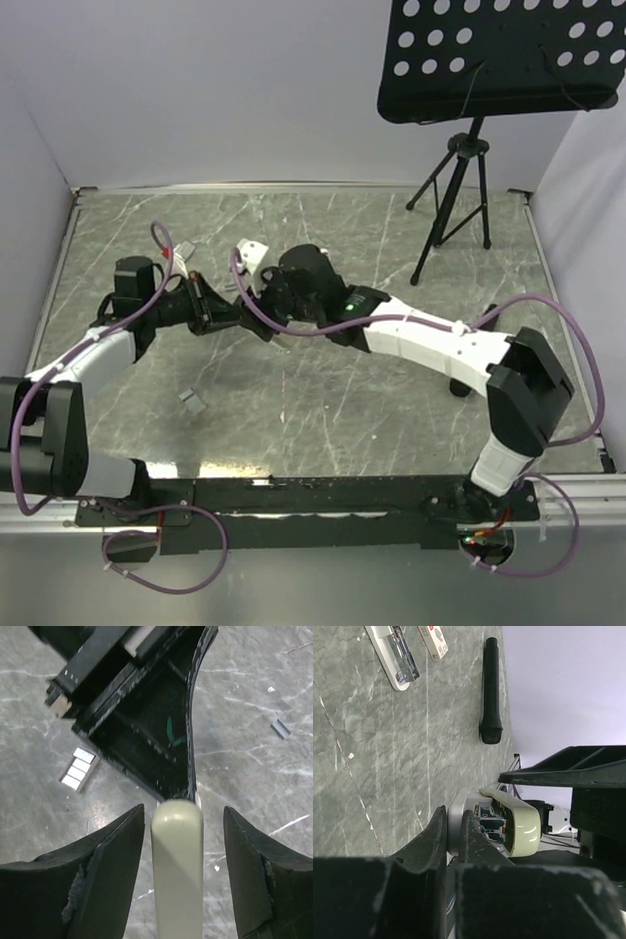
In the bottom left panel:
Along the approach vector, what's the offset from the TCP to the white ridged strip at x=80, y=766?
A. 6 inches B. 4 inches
A. 6 inches
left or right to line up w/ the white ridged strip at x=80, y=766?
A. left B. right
A. left
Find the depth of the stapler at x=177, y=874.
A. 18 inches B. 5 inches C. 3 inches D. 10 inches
B. 5 inches
